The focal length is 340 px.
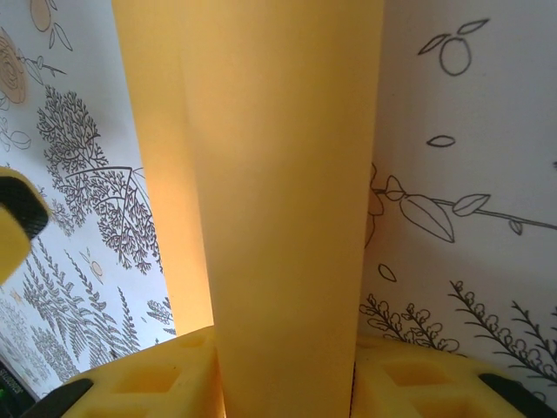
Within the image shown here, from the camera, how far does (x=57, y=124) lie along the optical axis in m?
0.13

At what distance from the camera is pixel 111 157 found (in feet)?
0.38

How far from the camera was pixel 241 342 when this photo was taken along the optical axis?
63mm

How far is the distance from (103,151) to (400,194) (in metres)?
0.10

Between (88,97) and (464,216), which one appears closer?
(464,216)

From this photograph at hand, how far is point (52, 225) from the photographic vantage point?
0.546 feet

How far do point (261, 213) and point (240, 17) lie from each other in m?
0.03

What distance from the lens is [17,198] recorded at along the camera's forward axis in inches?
3.53

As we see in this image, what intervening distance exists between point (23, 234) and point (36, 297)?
188 mm

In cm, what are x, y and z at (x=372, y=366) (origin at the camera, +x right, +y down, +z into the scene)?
(1.8, 3.1, 6.7)

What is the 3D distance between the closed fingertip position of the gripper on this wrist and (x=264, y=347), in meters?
0.03

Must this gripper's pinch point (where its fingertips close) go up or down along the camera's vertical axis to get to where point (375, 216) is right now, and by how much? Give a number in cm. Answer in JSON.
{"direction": "up", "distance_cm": 3.4}

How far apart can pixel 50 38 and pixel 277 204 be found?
113mm

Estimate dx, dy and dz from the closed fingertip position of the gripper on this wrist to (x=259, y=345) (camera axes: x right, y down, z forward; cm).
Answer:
(-0.5, -1.1, -3.1)

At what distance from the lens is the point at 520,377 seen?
0.07m

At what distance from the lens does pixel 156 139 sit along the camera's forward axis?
0.10 metres

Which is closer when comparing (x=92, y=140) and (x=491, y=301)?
(x=491, y=301)

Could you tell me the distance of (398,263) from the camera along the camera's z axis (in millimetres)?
71

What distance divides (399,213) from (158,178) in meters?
0.07

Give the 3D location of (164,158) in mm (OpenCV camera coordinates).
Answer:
(-35, -15, 101)

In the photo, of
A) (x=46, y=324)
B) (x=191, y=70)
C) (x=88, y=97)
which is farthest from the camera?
(x=46, y=324)

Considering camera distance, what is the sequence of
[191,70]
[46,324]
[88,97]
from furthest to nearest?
[46,324], [88,97], [191,70]

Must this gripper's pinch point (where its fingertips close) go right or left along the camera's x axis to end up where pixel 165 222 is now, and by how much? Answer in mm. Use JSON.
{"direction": "left", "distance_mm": 39}

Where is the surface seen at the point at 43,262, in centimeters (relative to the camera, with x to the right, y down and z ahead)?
(-13.6, 3.1, 19.2)

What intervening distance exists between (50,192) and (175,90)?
0.11 m

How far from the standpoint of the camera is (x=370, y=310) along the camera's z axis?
0.261ft
